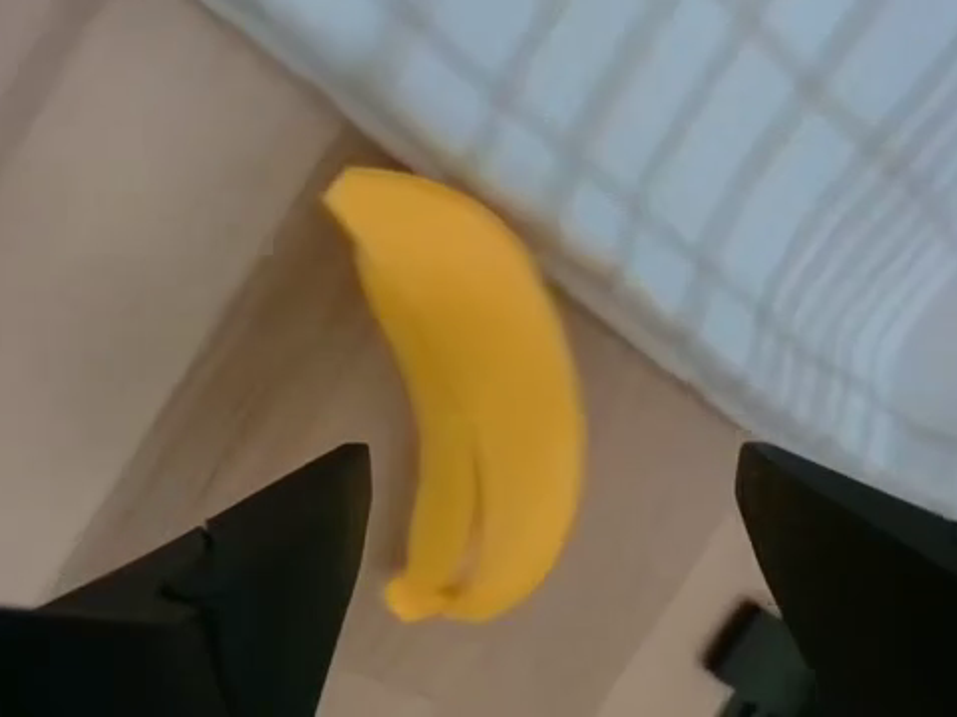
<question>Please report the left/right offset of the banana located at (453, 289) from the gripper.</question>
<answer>Approximately 2 cm to the left.</answer>
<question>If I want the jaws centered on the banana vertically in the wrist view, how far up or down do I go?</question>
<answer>That's 3 cm up, gripper frame.</answer>
